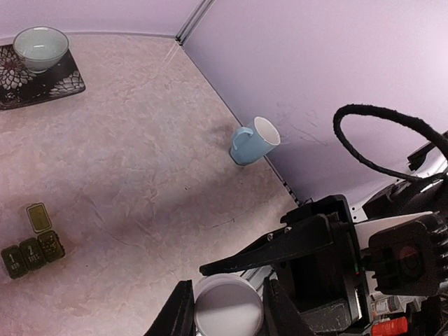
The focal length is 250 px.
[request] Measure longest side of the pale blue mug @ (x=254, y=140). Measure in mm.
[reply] 126 millimetres
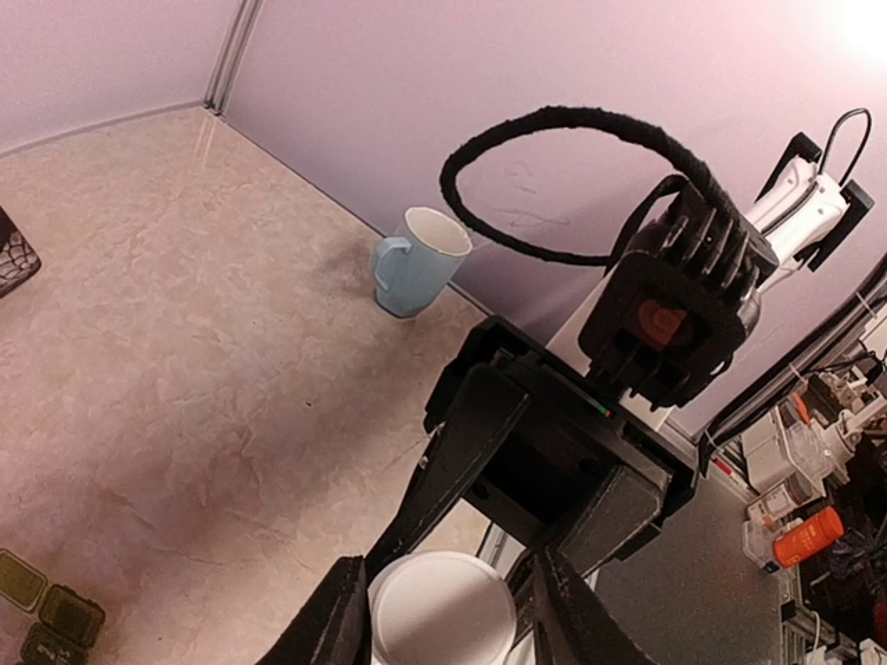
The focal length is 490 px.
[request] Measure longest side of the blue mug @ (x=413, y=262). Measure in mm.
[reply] 125 millimetres
